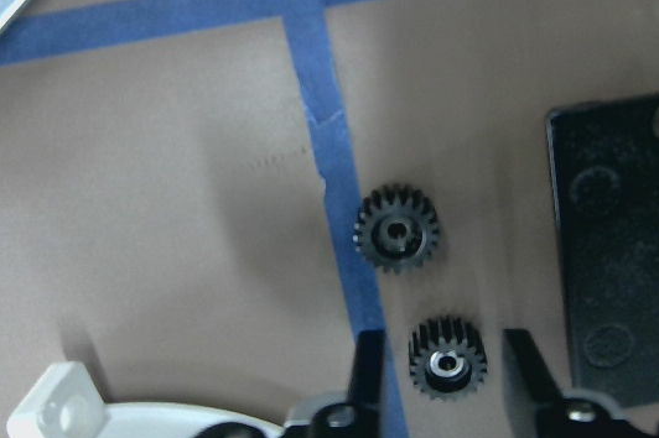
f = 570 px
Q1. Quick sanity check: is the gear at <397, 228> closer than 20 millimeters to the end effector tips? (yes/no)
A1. No.

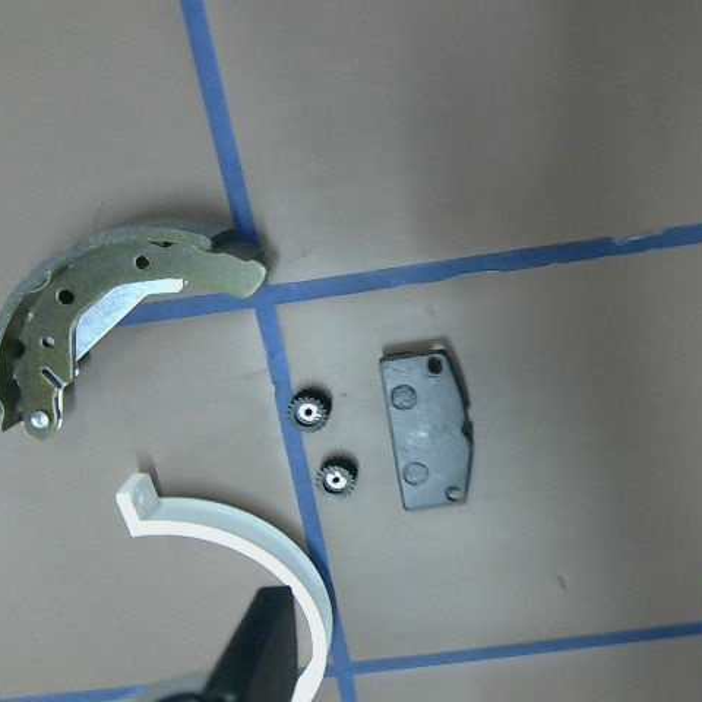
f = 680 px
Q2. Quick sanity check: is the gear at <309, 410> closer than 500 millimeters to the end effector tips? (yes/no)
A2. Yes.

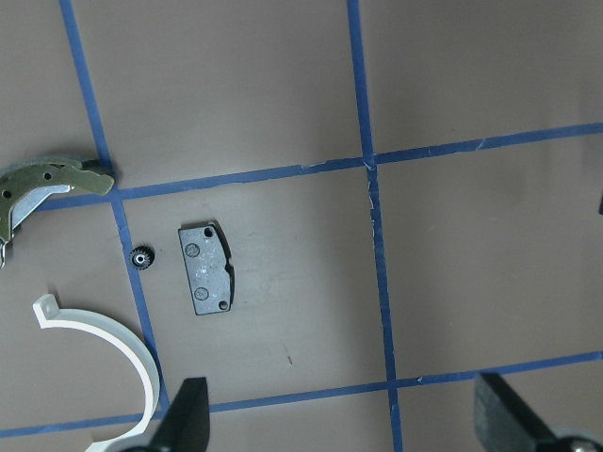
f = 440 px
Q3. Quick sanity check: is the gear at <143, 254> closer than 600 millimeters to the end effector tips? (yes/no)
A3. Yes.

